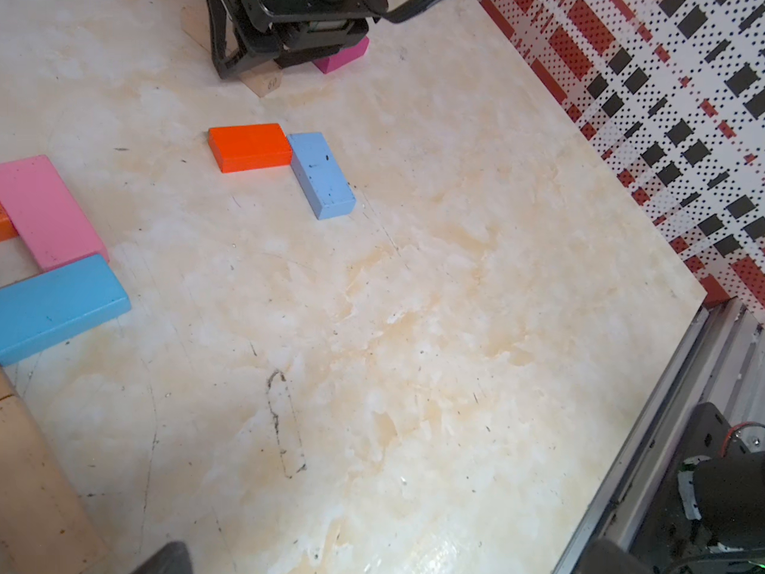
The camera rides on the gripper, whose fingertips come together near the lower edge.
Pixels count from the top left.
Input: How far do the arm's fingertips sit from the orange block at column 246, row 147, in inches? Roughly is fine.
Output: 10
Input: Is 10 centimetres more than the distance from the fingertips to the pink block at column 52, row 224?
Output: no
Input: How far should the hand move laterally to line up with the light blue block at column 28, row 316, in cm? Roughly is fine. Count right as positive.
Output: -16
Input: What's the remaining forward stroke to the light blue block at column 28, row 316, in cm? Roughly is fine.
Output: 11
